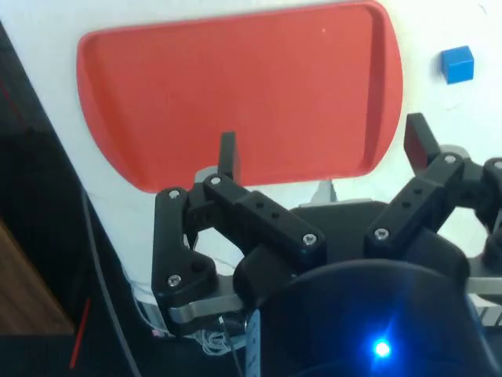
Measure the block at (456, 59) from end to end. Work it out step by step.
True size ~ 3.9 cm
Edge pixels: (454, 48), (461, 81)
Size in the image = sqrt((461 - 454)**2 + (81 - 48)**2) = 34 px
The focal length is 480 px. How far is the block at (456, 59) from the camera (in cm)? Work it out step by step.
Depth = focal length * true size / size in the image = 480 * 3.9 / 34 = 55.1 cm
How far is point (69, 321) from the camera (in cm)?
113.0
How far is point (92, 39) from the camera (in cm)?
55.3
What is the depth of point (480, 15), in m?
0.528
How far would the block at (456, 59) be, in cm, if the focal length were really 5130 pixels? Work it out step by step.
Depth = focal length * true size / size in the image = 5130 * 3.9 / 34 = 588.4 cm
